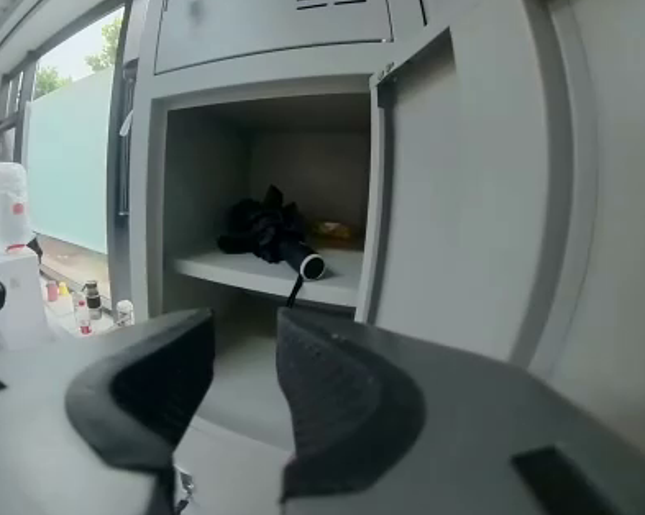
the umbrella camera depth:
338 millimeters
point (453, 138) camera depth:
121 millimeters
